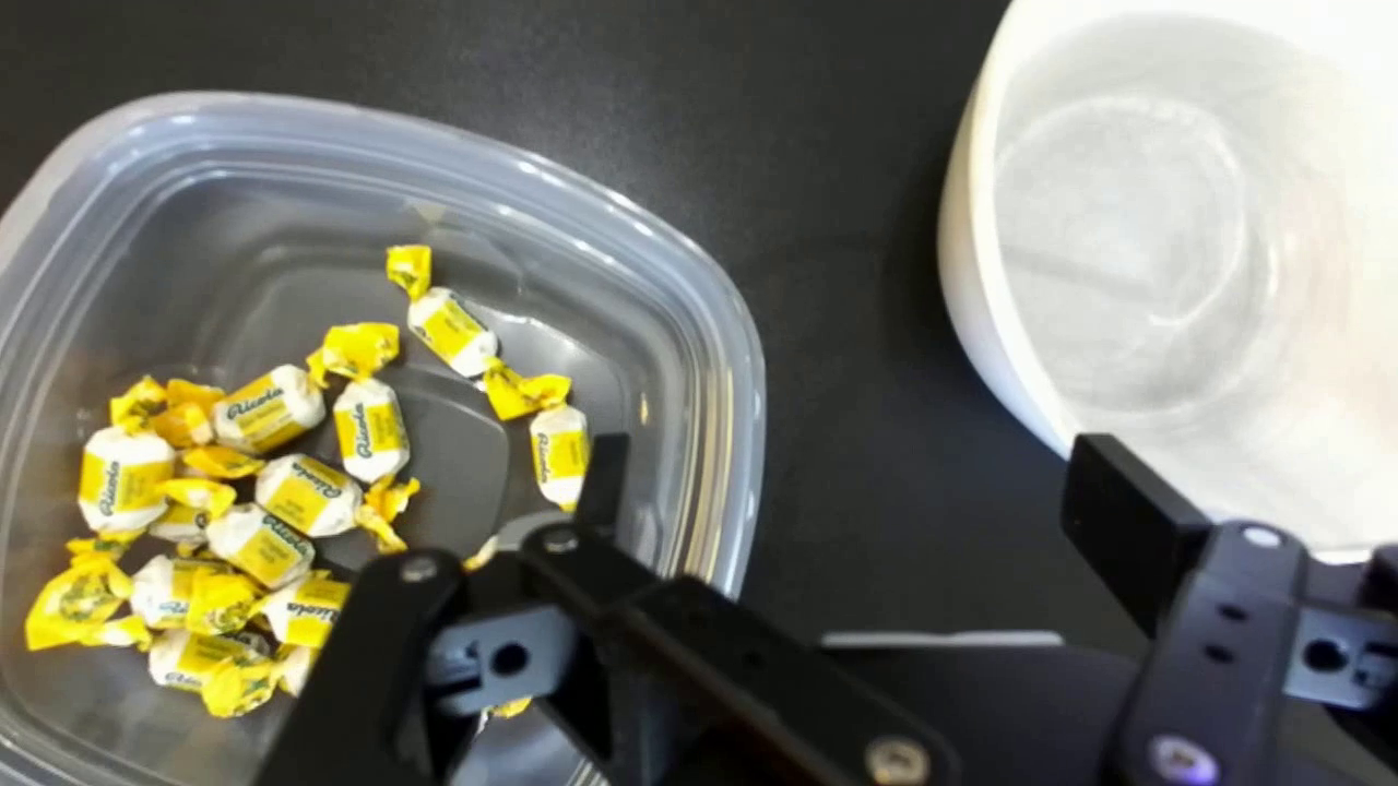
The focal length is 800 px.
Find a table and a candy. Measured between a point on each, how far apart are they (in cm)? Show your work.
Table: at (851, 217), depth ≈ 24.7 cm
Candy: at (269, 542), depth ≈ 20.9 cm
Offset across the image ≈ 18.4 cm
Depth offset = 24.7 − 20.9 = 3.8 cm
Distance = √(offset across the image² + depth offset²) = √(18.4² + 3.8²) = 18.8 cm
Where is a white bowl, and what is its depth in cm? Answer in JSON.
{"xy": [1135, 217], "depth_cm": 24.9}
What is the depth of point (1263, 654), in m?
0.086
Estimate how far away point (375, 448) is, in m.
0.215
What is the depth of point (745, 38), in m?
0.248
